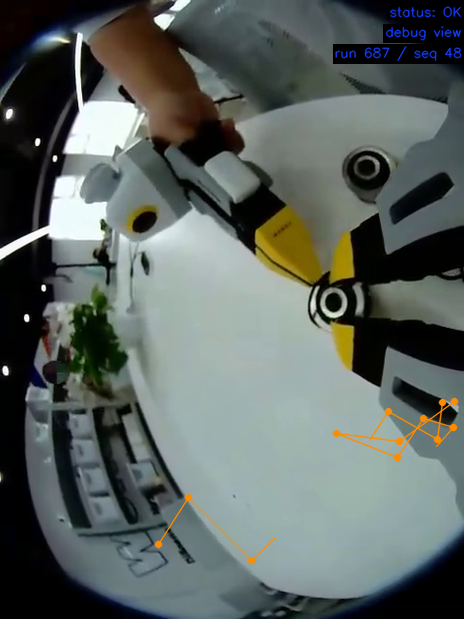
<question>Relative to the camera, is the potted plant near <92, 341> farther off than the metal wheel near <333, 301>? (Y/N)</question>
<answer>Y</answer>
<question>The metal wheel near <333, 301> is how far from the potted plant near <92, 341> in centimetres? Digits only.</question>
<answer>71.4</answer>
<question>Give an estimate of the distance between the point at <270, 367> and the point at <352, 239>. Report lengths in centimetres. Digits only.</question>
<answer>14.8</answer>
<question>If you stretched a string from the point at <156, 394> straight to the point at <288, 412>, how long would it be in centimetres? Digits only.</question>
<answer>56.3</answer>
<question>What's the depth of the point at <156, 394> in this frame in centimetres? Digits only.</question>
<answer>59.8</answer>
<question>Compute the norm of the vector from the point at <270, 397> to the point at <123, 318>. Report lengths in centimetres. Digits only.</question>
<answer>66.6</answer>
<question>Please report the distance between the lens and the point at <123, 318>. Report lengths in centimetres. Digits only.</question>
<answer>67.8</answer>
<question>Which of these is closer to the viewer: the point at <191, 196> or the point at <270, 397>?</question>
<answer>point at <191, 196></answer>
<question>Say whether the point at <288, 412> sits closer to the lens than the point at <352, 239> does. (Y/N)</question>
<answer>N</answer>
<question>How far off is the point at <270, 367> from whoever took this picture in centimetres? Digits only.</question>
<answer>19.5</answer>
